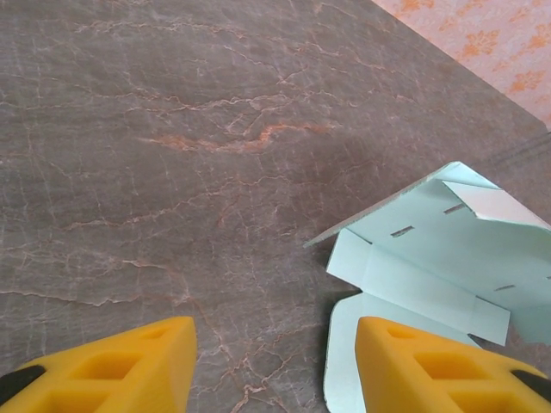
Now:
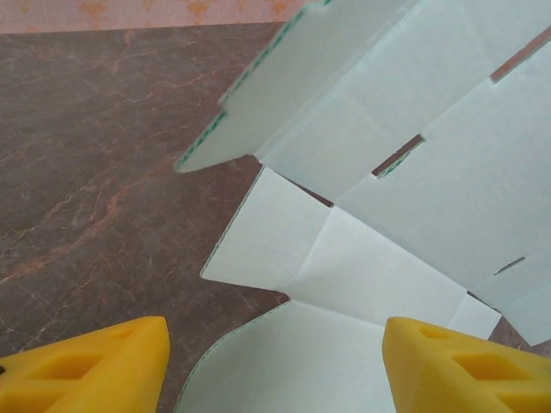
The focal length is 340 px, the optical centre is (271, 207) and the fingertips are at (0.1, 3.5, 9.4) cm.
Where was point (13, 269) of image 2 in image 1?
[161, 135]
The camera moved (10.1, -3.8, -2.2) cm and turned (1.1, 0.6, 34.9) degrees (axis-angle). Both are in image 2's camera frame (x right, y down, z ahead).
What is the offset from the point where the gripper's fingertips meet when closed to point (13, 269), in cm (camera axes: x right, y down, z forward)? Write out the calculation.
In image 1: (161, 135)
Lens distortion: small
Without the rotation = (161, 135) rotated by (-1.1, -0.6, -34.9) degrees = (138, 218)
Parallax in x = 138 - 13 = 125 px
Pixels from centre = 138 - 271 = -133 px
Depth = (focal length · move right - pixels from centre · move ahead) / parallax = (340 · 10.1 - (-133) · (-2.2)) / 125 = (3434 - 292.6) / 125 = 3141.4 / 125 = 25.1 cm
Right of the camera ≈ -19.3 cm
Down from the camera ≈ 4.7 cm
Offset = (right, down, depth) - fingertips = (-19.3, 4.7, 25.1) - (0.1, 3.5, 9.4) = (-19.4, 1.2, 15.7) cm
Would closing now pinch that exact spot? no
